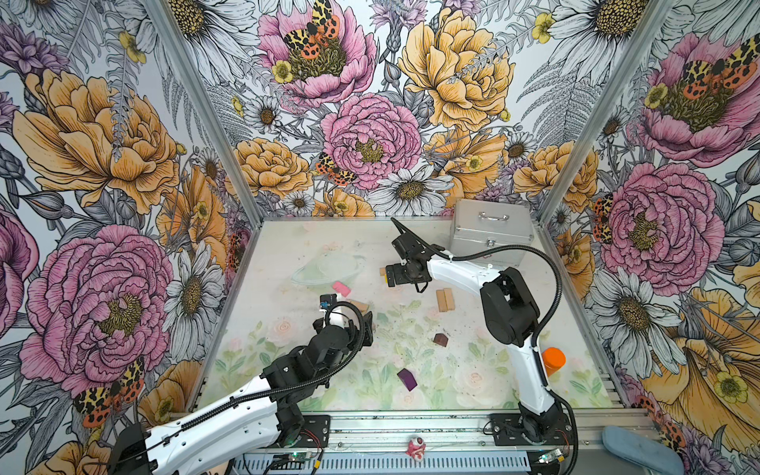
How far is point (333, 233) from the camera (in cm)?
124.0
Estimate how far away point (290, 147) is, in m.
1.03
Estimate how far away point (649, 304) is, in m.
0.78
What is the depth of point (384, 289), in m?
1.03
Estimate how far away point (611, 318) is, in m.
0.91
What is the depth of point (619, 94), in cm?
86.6
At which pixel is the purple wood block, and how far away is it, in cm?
(407, 377), 83.0 cm
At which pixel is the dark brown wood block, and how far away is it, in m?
(440, 339), 0.898 m
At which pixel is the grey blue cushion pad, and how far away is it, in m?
(633, 447), 0.710 m
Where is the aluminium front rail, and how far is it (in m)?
(501, 438), 0.741 m
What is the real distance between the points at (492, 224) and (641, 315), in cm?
46.9
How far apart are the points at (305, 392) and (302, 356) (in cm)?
6.6
